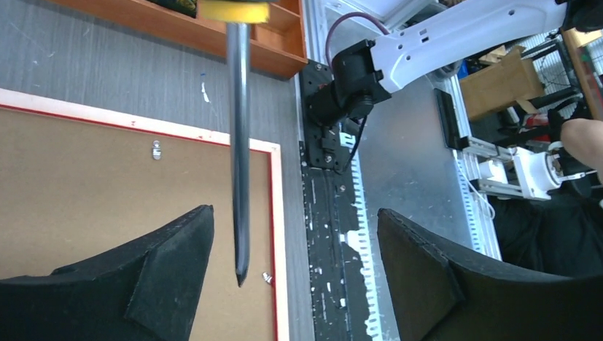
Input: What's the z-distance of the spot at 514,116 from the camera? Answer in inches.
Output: 115.1 in
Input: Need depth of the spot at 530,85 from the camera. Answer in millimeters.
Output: 2248 mm
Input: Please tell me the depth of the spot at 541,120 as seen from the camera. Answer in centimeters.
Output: 280.4 cm
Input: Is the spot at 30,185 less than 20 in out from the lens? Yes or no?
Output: yes
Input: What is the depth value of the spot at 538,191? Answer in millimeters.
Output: 898 mm
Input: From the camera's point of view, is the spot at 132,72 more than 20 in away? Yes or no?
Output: no
